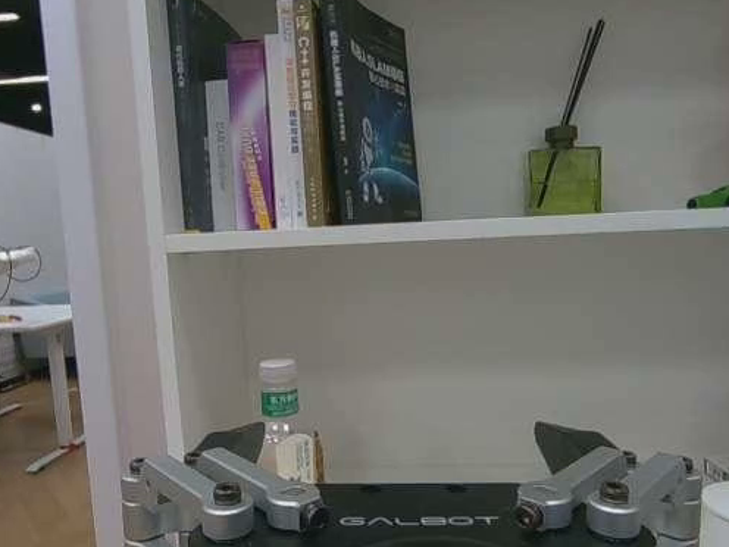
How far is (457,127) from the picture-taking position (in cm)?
78.9

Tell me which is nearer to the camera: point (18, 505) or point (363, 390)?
point (363, 390)

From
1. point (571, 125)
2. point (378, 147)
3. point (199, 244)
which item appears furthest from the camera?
point (571, 125)

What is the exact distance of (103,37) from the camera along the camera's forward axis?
83.6cm

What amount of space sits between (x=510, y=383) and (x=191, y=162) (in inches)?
20.11

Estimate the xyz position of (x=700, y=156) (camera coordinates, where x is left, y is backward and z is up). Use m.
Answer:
(-0.445, -0.764, 0.155)

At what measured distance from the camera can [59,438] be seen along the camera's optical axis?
3.190 m

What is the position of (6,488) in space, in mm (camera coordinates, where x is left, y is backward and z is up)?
(1703, -2707, -1026)

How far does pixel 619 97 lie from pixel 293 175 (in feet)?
1.496

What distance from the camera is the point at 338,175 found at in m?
0.621

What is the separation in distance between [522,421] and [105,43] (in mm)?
795

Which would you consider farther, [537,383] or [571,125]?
[537,383]

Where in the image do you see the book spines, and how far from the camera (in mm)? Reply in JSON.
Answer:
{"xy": [284, 103], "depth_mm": 623}

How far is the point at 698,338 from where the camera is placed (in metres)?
0.781

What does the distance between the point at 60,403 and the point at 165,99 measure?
2.909 meters

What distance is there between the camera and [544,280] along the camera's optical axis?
31.28 inches

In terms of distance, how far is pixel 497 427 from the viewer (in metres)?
0.815

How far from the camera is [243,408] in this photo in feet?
2.664
